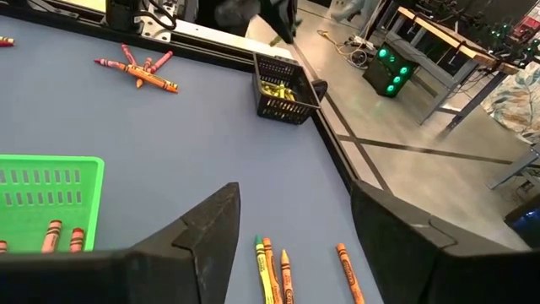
Question: If I'm looking into the lens and want the yellow-green crayon at [259, 247] moved next to the orange crayon at [342, 252], do I move it to my left or right?
A) right
B) left
Answer: B) left

Question: To tow the yellow-green crayon at [259, 247] over to the orange crayon at [342, 252], which way should the robot drag it, right or left?
A) right
B) left
Answer: A) right

